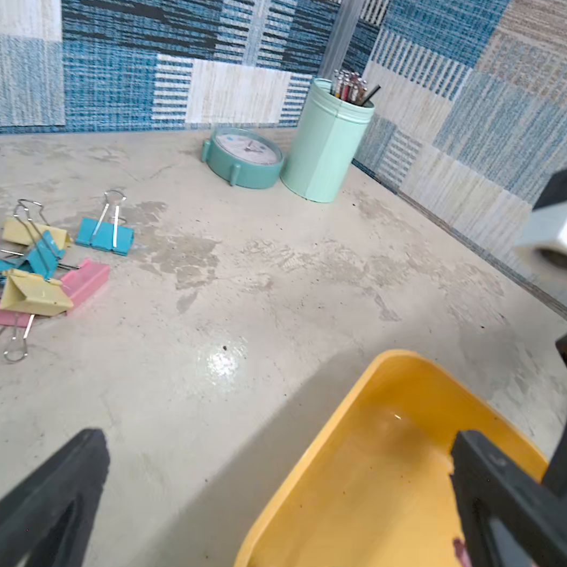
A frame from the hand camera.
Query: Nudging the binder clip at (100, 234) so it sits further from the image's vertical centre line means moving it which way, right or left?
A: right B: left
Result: B: left
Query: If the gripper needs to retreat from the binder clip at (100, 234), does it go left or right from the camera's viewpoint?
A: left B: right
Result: B: right
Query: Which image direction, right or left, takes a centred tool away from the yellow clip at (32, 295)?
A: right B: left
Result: A: right
